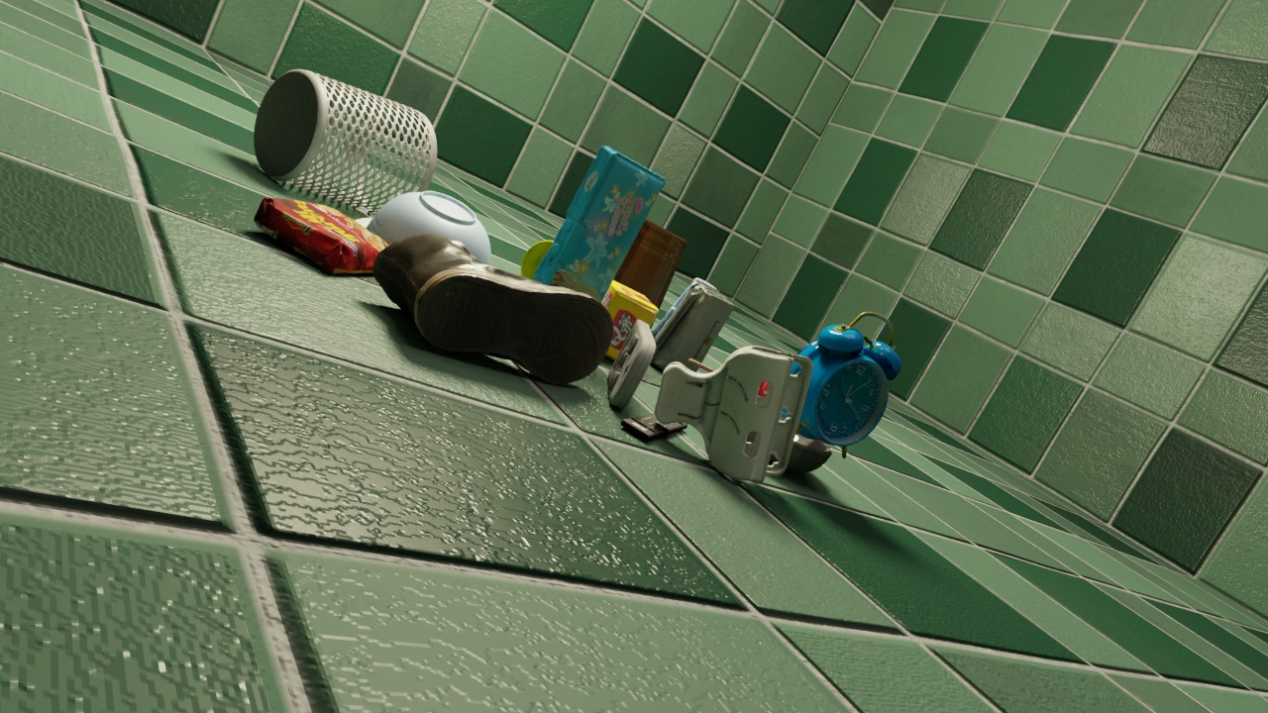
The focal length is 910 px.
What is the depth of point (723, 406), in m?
0.811
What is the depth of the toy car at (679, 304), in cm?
137.5
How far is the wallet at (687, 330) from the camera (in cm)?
126.8
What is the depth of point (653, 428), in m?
0.893
